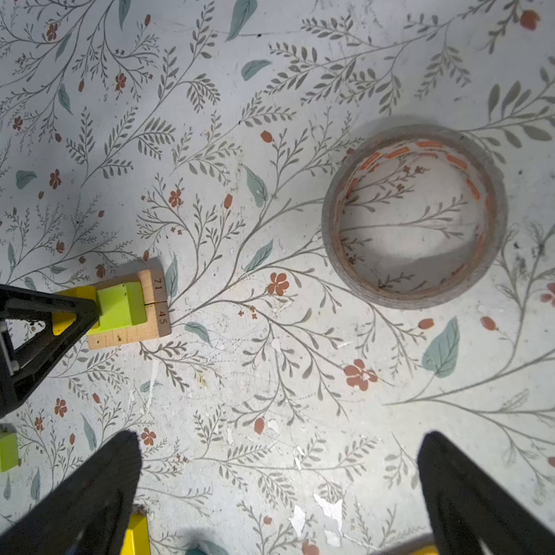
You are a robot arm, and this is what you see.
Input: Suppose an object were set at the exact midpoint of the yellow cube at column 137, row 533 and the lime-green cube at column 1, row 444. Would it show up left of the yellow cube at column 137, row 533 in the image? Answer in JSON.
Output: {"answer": "yes"}
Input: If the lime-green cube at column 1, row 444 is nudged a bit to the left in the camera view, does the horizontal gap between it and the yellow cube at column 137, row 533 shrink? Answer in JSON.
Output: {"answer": "no"}
